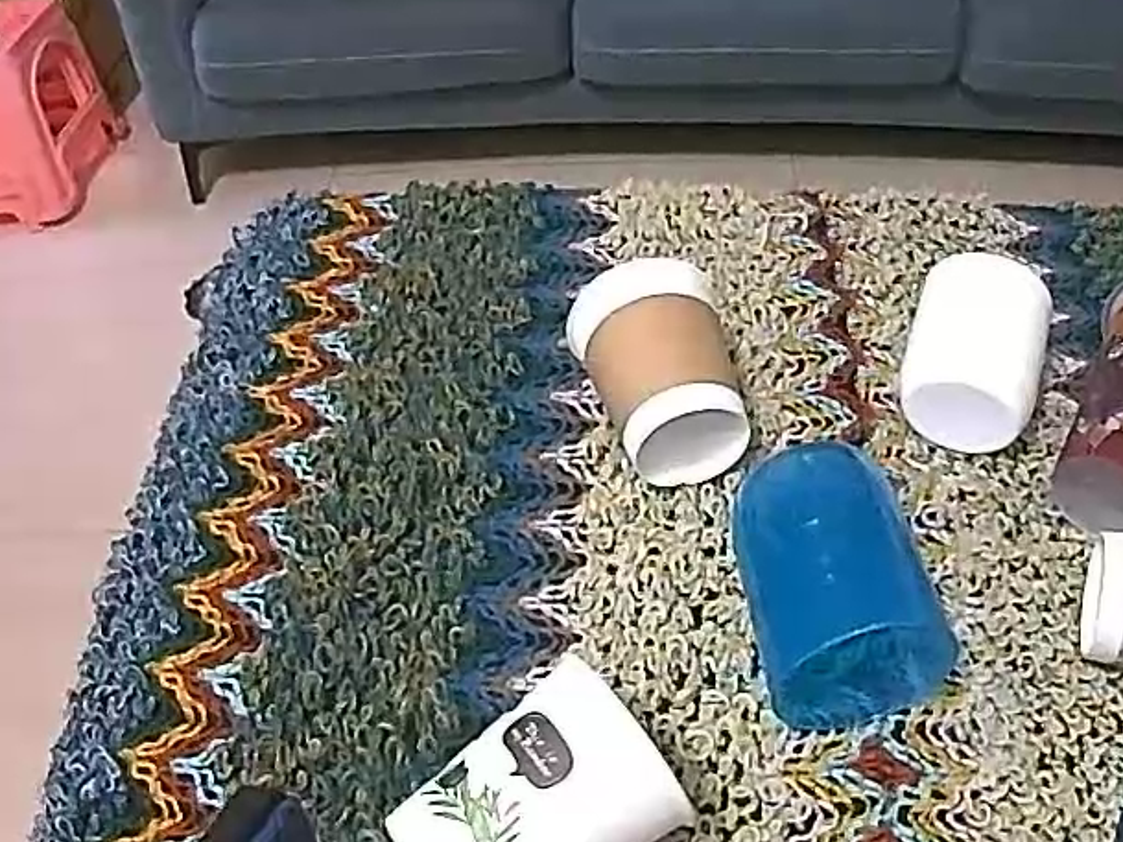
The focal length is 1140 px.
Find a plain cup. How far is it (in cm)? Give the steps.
Position in the image: (981, 308)
Edges: (910, 335), (1043, 368)
Size in pixels = √((1043 - 910)² + (368 - 335)²) = 137 px
True size ≈ 6.2 cm
Depth = focal length × true size / size in pixels = 1140 × 6.2 / 137 = 51.6 cm
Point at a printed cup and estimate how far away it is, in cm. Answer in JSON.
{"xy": [563, 791], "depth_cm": 33.1}
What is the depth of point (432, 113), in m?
1.553
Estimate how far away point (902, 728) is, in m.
0.412
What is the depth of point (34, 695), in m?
1.106
